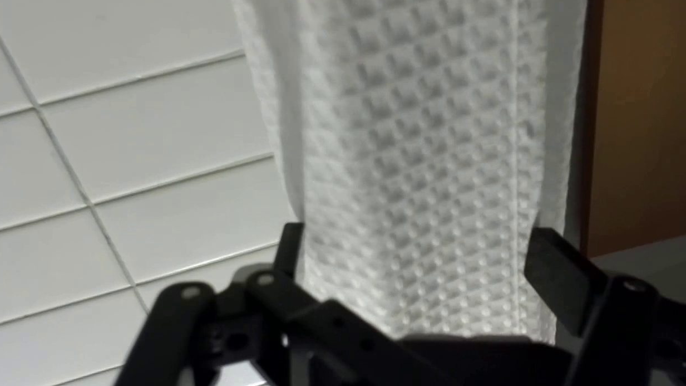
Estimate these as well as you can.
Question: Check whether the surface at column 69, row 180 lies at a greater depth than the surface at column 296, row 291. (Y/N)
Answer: Y

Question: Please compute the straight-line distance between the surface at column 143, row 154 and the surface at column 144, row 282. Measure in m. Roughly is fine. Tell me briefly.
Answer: I'd say 0.11m.

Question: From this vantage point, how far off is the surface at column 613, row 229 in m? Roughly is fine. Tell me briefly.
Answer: About 1.53m.

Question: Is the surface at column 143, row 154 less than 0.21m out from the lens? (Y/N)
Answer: N

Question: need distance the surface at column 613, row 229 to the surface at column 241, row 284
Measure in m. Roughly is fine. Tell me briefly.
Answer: Roughly 1.75m.

